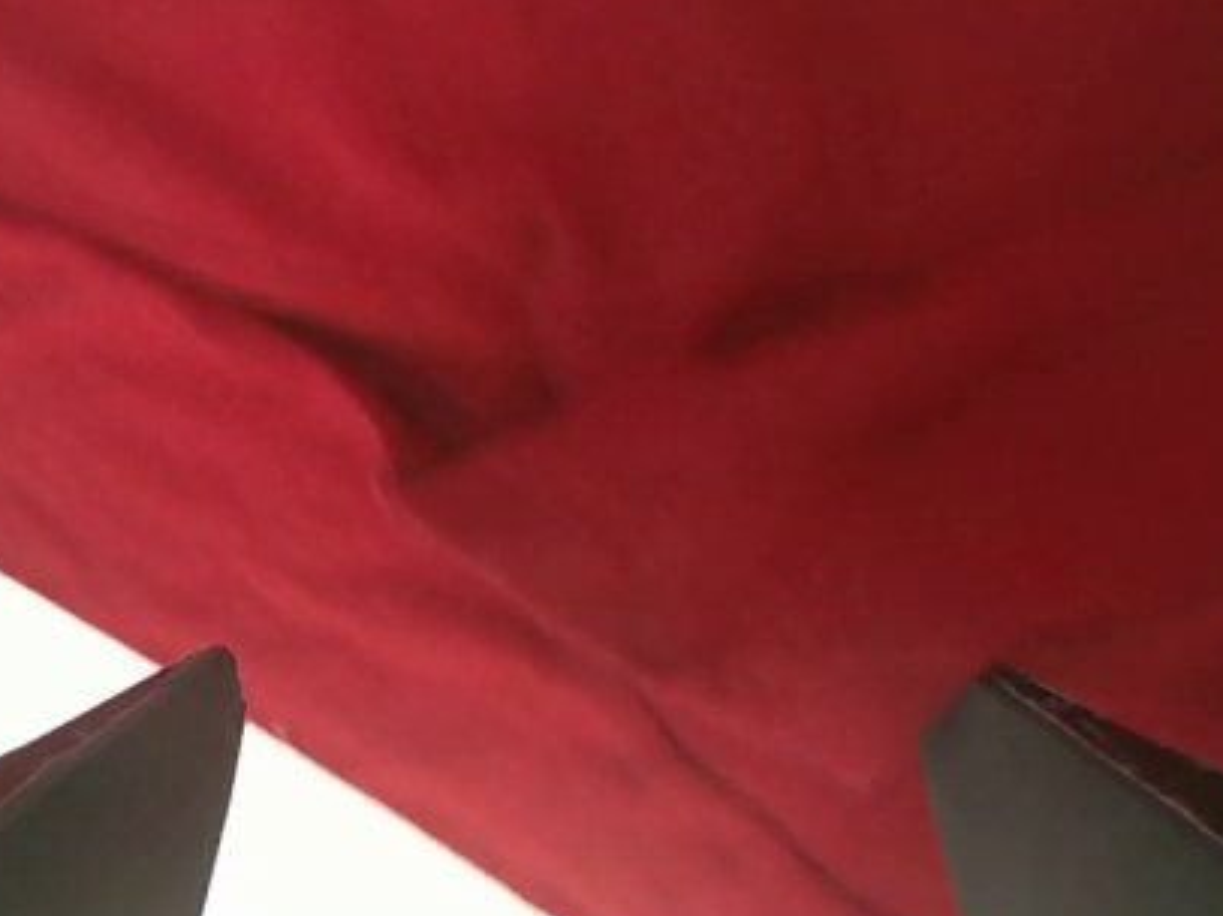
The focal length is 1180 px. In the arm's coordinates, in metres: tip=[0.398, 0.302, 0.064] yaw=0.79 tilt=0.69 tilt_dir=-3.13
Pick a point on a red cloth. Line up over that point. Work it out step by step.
Red cloth: at (637, 284)
Where the gripper would land: (711, 555)
Gap right in the image ≈ -0.013 m
Gap up in the image ≈ 0.040 m
Image right, in the arm's axes = (cos(yaw), sin(yaw)) = (cos(0.79), sin(0.79)) = (0.704, 0.710)
Image up, in the arm's axes = (-sin(yaw), cos(yaw)) = (-0.710, 0.704)
Move = gap right × image right + gap up × image up = -0.013 × (0.704, 0.710) + 0.040 × (-0.710, 0.704) = (-0.038, 0.019) m
Goal = tip + move = (0.398, 0.302) + (-0.038, 0.019) = (0.360, 0.321) m
Distance to move = √((-0.038)² + 0.019²) = 0.042 m
Lined up before the move (within 0.02 m)? 0.042 ≥ 0.02, so no
